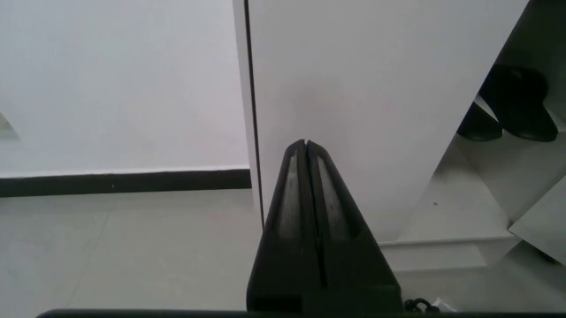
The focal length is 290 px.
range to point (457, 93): 12 inches
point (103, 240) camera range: 28 inches
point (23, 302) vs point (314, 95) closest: point (314, 95)
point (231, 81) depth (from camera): 24 inches
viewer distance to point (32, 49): 21 inches
